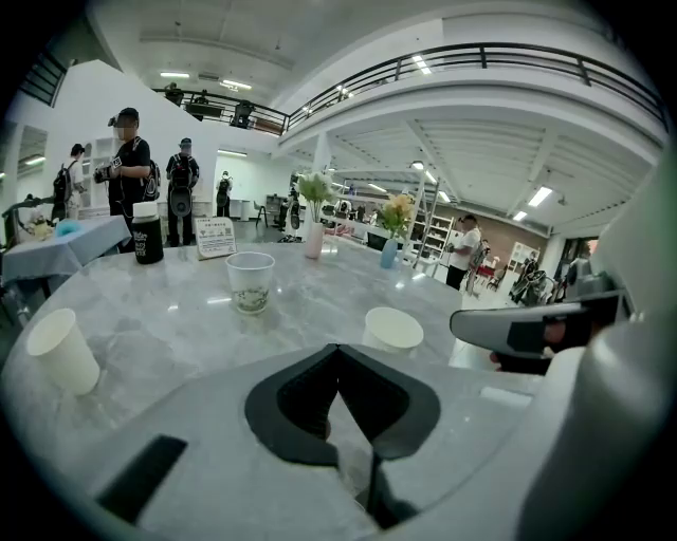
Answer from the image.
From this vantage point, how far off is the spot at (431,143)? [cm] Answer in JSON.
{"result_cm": 237.3}
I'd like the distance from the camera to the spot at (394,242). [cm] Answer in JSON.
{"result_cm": 60.1}
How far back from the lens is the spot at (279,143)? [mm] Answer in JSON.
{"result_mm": 3864}
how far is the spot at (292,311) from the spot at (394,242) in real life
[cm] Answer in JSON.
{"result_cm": 47.5}
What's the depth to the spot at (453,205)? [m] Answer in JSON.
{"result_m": 4.911}
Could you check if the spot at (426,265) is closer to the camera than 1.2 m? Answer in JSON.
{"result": false}
